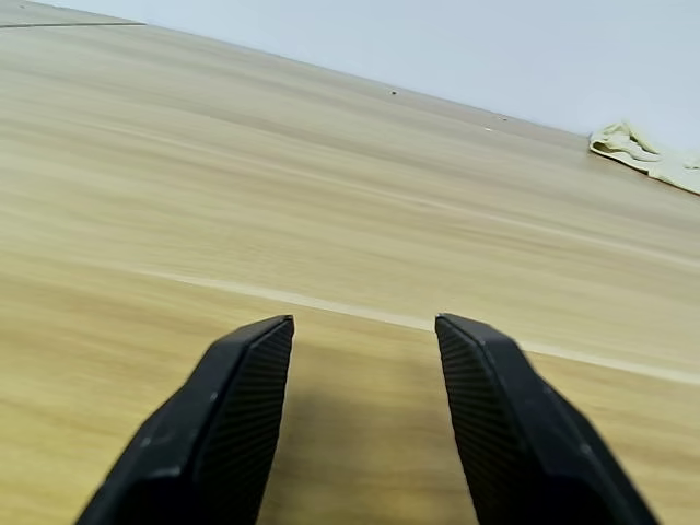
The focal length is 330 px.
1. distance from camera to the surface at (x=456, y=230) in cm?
21.9cm.
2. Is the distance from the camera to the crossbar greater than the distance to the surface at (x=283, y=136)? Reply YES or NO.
Crossbar not found.
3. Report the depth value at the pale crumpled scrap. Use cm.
51.4cm.
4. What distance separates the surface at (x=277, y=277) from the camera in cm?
15.0cm.
